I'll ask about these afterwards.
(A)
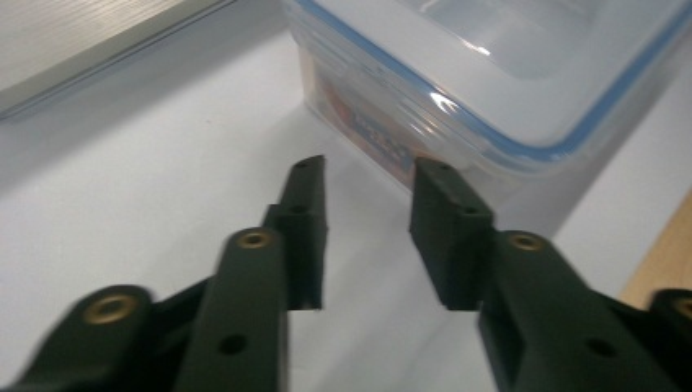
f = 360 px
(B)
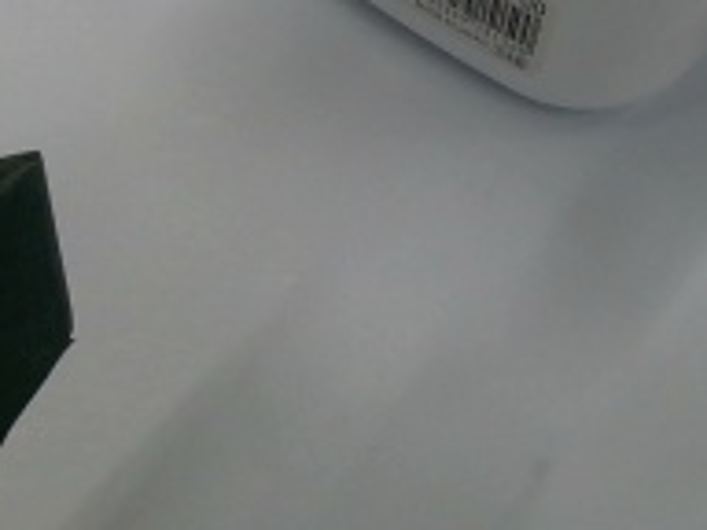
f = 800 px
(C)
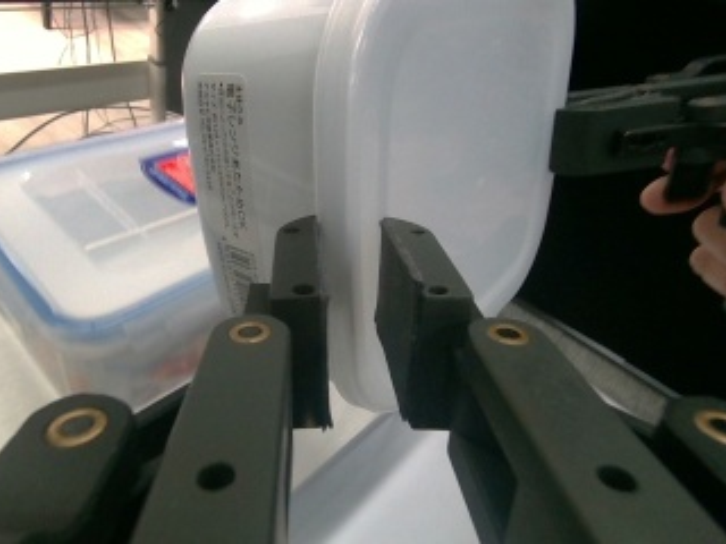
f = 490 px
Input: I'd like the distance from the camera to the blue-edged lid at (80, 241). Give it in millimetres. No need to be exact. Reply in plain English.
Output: About 181 mm.
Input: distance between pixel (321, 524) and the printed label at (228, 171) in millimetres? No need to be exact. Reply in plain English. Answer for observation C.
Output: They're about 329 mm apart.
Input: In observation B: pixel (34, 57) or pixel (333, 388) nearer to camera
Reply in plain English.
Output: Pixel (333, 388) is nearer the lens.
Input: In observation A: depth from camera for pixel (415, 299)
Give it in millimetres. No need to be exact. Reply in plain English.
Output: Around 146 mm.
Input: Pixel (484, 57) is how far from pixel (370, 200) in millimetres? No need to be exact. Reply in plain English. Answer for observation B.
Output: 35 mm
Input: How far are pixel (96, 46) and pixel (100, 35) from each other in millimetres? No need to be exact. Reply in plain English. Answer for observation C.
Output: I get 86 mm.
